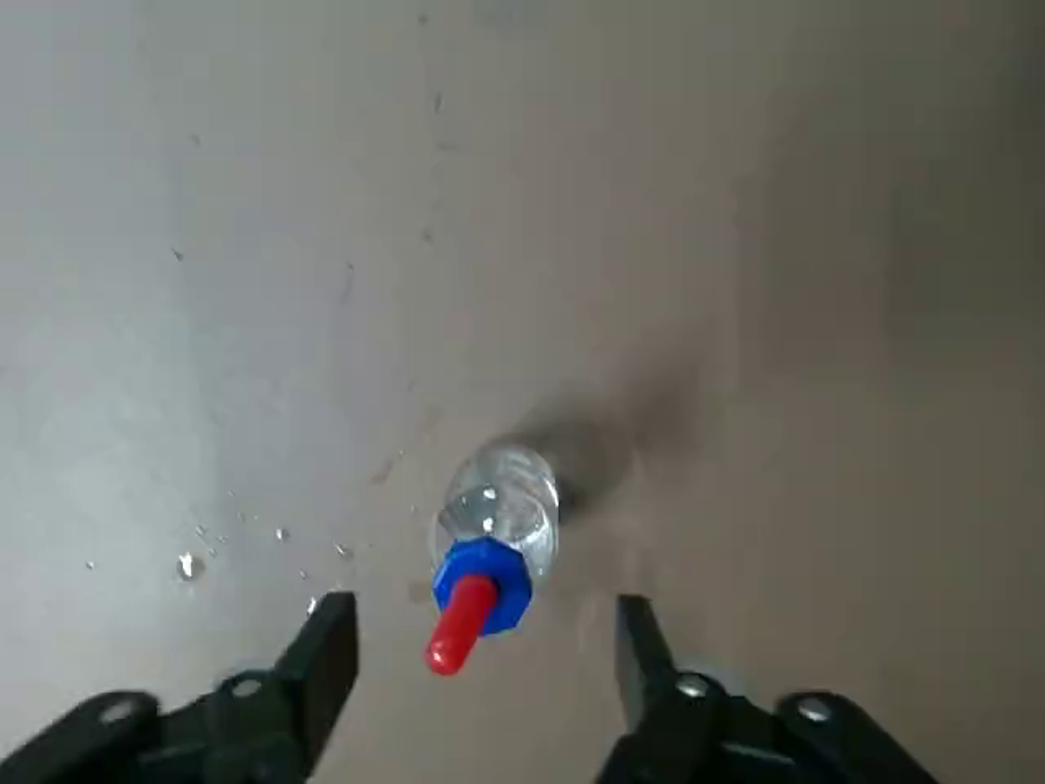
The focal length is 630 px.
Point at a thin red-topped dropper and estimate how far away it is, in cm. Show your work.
Location: (474, 596)
Opposite edges: (443, 615), (479, 634)
Size in pixels = sqrt((479 - 443)^2 + (634 - 615)^2) = 41 px
Real size ≈ 1.3 cm
Depth = focal length * real size / size in pixels = 630 * 1.3 / 41 = 20.0 cm
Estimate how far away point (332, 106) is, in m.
0.294
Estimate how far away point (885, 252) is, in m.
0.300
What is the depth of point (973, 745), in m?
0.353
